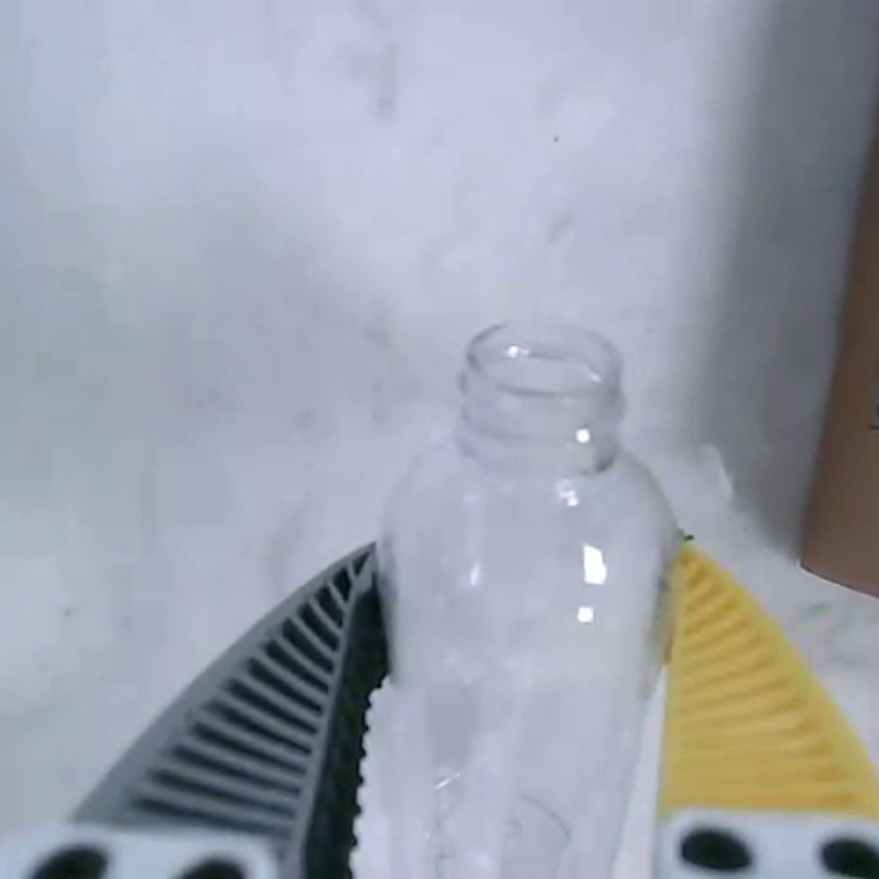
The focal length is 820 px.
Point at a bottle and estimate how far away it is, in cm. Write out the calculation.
Position in the image: (544, 658)
Opposite edges: (385, 601), (667, 601)
Apparent span = 667 - 385 = 282 px
Actual span ~ 4.0 cm
Depth = focal length * actual span / apparent span = 820 * 4.0 / 282 = 11.6 cm
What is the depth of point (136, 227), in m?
0.186
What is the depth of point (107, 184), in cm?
18.6
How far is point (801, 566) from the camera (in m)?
0.190
